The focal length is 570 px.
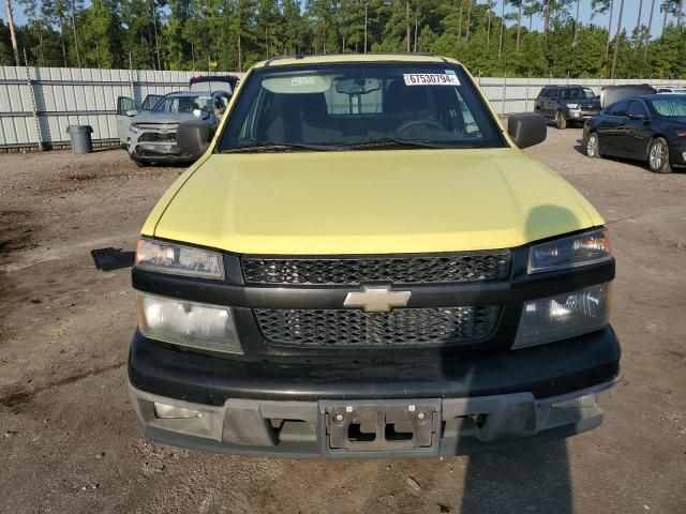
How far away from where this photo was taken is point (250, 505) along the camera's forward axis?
2459 mm

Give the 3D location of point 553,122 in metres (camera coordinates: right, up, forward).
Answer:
(9.19, 5.87, 24.80)

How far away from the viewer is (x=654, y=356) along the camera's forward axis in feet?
12.3

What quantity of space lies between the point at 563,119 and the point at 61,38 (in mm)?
70649

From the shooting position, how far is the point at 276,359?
7.00 ft

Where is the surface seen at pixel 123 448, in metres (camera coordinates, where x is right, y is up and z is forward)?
(-1.10, -0.96, 2.86)

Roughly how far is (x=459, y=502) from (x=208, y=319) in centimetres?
133

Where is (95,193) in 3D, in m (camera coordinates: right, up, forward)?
(-4.51, 1.16, 10.38)

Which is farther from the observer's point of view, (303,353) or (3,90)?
(3,90)

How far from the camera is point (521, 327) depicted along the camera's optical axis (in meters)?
2.16

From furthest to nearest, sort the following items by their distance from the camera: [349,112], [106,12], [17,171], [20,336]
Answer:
[106,12], [17,171], [20,336], [349,112]

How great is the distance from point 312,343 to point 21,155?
56.1 feet

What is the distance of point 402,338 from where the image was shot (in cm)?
214

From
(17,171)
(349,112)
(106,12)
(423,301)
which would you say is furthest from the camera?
(106,12)

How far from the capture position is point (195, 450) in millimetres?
2203

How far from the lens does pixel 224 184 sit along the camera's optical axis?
8.57 feet

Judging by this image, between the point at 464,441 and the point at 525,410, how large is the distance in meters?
0.25

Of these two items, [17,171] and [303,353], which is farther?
[17,171]

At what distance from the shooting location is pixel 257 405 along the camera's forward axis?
6.68ft

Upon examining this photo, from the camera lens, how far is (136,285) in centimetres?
226

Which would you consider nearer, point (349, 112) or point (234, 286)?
point (234, 286)

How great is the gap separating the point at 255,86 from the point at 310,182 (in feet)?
4.42

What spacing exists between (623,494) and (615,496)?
4cm
